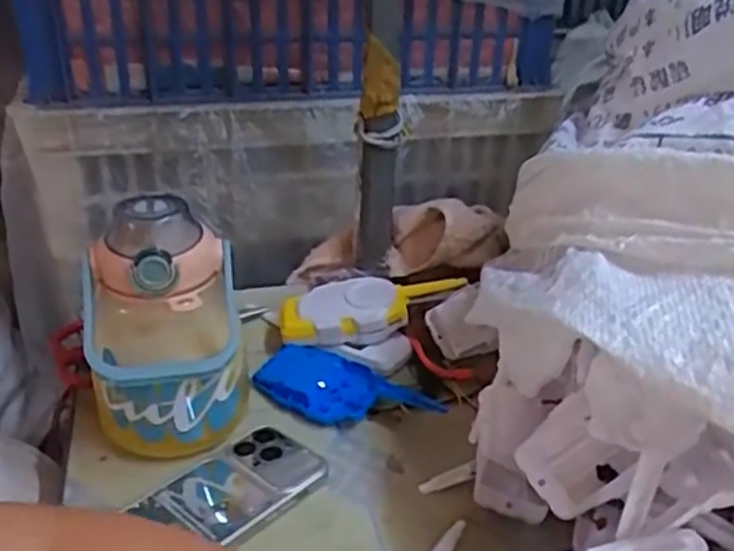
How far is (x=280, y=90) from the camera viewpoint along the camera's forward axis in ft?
2.764

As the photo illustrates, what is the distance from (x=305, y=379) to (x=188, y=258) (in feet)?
0.537

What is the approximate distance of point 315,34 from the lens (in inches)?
32.67

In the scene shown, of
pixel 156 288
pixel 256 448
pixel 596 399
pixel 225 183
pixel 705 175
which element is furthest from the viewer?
pixel 225 183

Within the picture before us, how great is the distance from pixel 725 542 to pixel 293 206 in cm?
60.8

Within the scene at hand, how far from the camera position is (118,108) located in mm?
796

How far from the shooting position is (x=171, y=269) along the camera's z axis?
0.485 metres

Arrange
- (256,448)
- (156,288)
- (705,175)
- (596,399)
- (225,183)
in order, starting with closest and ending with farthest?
(705,175), (596,399), (156,288), (256,448), (225,183)

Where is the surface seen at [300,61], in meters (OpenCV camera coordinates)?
(-0.074, -0.239, 0.849)

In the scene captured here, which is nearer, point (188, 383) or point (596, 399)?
point (596, 399)

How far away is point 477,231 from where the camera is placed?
0.688m

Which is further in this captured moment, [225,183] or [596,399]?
[225,183]

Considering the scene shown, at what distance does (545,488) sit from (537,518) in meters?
0.081

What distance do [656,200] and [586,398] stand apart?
11.9 cm

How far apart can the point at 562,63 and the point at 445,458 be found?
68.0 centimetres

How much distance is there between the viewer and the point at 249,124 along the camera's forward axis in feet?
2.733

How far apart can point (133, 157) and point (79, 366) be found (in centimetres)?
28.2

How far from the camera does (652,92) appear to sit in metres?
0.506

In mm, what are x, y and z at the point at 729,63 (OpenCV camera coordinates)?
(219, -128, 460)

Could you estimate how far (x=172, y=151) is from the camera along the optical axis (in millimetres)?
821

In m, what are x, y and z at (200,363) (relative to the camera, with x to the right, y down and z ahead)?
(-0.110, 0.058, 0.503)

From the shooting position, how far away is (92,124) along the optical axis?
0.820 meters

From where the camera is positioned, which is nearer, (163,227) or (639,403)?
(639,403)
